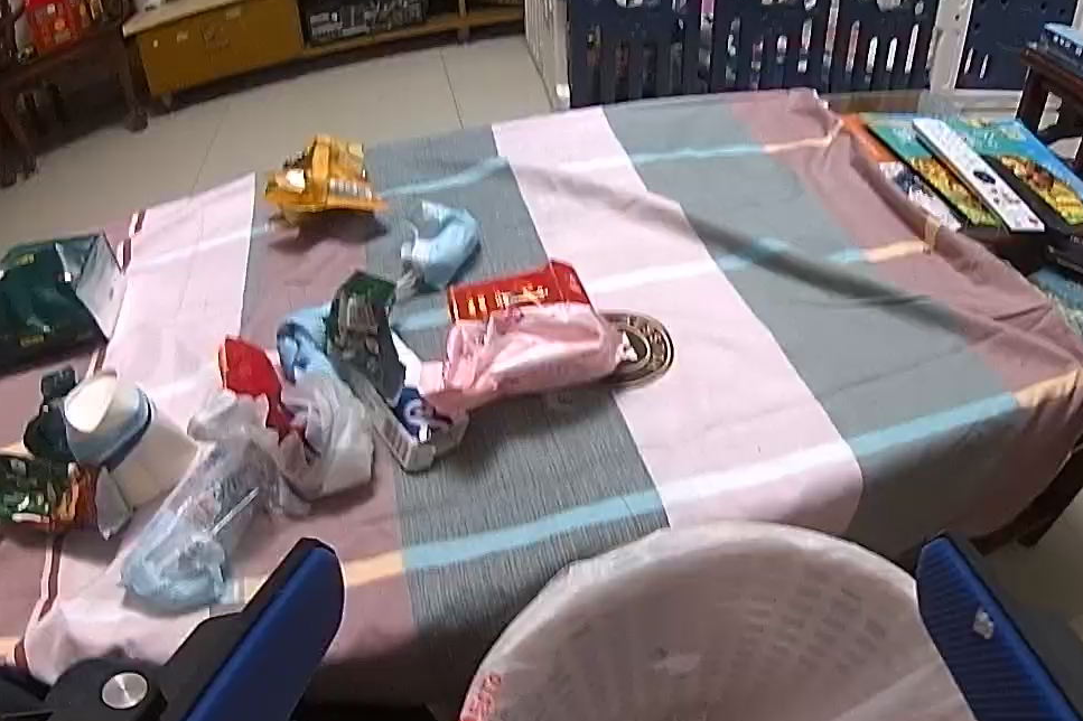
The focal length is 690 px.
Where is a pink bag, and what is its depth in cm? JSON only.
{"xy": [541, 348], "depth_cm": 42.2}
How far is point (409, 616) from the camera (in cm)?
33.9
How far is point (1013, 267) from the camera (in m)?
0.585
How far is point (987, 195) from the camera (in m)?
0.604
